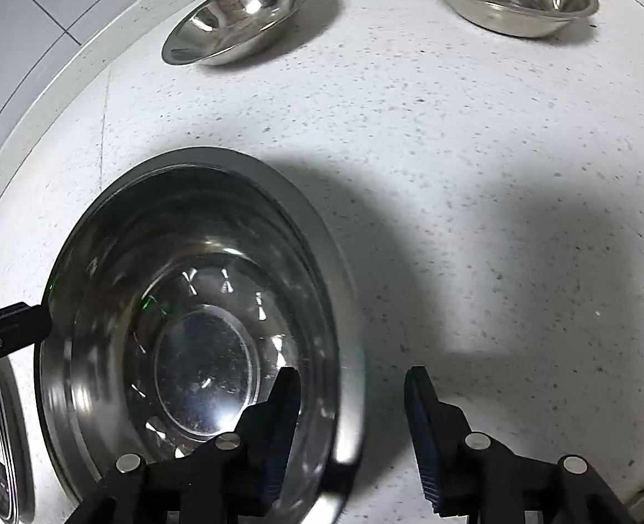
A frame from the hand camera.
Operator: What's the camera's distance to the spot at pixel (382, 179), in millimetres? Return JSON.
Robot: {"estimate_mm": 129}
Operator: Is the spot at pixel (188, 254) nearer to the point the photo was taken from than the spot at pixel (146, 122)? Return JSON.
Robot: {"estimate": true}
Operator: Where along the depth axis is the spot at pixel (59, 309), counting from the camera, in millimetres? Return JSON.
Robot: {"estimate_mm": 128}
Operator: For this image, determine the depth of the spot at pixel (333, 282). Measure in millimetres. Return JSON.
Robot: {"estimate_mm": 95}
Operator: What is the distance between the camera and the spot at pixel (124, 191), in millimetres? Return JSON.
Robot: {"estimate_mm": 126}
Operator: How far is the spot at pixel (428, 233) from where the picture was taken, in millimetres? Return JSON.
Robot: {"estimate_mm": 117}
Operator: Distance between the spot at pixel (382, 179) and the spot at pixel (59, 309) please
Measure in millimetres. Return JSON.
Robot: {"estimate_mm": 161}
